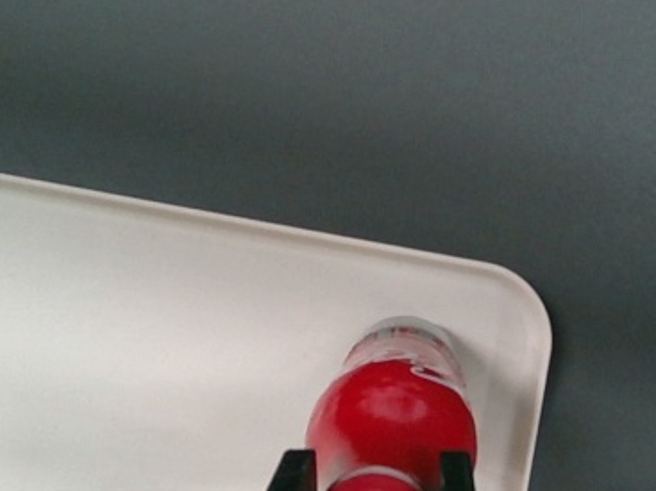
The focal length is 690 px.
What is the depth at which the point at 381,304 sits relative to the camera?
31.8 cm

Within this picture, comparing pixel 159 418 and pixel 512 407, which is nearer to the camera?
pixel 512 407

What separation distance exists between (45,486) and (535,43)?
12.21 inches

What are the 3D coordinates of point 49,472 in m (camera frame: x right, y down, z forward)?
(-0.126, 0.104, 0.329)

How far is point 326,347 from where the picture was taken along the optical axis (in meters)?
0.319

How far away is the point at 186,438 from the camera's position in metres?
0.322

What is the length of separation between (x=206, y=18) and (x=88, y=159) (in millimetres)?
91

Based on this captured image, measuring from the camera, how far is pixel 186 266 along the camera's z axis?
335mm

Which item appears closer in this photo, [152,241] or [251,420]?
[251,420]

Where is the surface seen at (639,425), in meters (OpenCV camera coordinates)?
(0.139, 0.081, 0.293)

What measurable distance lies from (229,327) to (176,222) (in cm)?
5.7

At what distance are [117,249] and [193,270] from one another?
0.039 m

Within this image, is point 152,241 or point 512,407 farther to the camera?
point 152,241

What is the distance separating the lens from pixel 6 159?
358 mm

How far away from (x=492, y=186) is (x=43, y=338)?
0.223 meters

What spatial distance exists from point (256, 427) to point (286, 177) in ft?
0.385

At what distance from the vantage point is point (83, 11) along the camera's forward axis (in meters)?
0.365

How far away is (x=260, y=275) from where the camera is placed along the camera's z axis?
0.329 meters

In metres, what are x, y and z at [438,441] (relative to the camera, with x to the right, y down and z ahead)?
(0.027, 0.047, 0.162)

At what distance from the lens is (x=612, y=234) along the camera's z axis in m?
0.308

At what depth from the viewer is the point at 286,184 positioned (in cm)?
33.4
